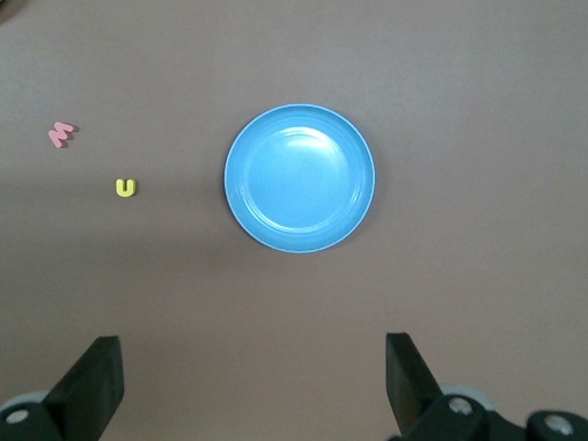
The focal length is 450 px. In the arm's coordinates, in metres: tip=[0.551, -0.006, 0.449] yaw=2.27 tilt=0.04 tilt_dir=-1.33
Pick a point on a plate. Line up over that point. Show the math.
Plate: pixel (299, 178)
Going straight down, the gripper lands at: (284, 189)
Gap right in the image ≈ 0.019 m
Gap up in the image ≈ 0.014 m
Image right, in the arm's axes = (cos(yaw), sin(yaw)) = (cos(2.27), sin(2.27)) = (-0.644, 0.765)
Image up, in the arm's axes = (-sin(yaw), cos(yaw)) = (-0.765, -0.644)
Move = gap right × image right + gap up × image up = 0.019 × (-0.644, 0.765) + 0.014 × (-0.765, -0.644) = (-0.023, 0.006) m
Goal = tip + move = (0.551, -0.006) + (-0.023, 0.006) = (0.528, 0.000) m
Distance to move = √((-0.023)² + 0.006²) = 0.024 m
Lined up to begin with (within 0.02 m)? 0.024 ≥ 0.02, so no
